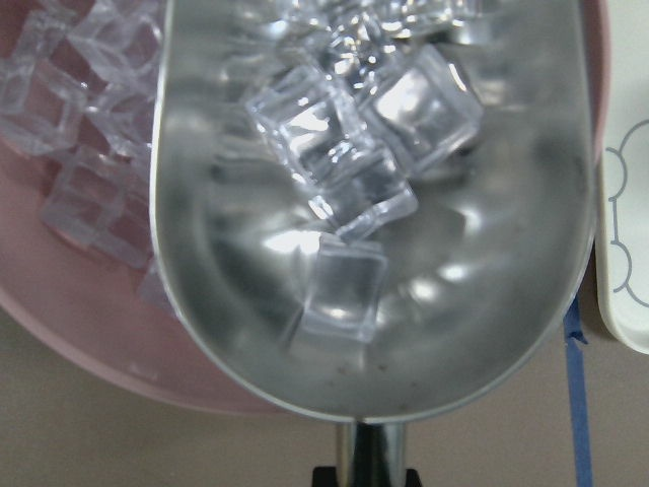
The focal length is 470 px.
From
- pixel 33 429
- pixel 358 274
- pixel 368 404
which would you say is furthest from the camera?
pixel 33 429

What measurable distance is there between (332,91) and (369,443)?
4.02 inches

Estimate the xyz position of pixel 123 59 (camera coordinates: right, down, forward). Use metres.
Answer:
(-0.067, -0.061, 0.156)

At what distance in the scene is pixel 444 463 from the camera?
252 millimetres

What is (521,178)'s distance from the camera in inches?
4.84

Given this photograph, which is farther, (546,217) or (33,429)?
(33,429)

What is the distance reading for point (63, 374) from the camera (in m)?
0.221

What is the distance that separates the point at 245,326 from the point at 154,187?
0.040 m

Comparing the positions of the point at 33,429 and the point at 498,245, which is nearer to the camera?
the point at 498,245

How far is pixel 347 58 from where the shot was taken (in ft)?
0.491

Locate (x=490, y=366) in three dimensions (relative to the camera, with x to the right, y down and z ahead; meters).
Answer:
(0.039, 0.030, 0.112)

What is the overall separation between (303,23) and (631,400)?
26.7cm

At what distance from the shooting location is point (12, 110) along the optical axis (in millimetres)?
154

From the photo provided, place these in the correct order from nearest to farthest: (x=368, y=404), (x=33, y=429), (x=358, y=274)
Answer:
1. (x=368, y=404)
2. (x=358, y=274)
3. (x=33, y=429)

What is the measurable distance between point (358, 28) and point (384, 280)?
0.081m

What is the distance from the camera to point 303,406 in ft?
0.353

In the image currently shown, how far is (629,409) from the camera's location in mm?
265

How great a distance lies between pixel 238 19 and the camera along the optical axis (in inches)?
5.20

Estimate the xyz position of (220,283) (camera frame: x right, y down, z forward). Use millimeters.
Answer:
(-27, 10, 118)

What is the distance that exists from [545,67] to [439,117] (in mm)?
30

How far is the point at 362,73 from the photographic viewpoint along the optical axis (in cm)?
14.9

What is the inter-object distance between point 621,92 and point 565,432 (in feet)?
0.613
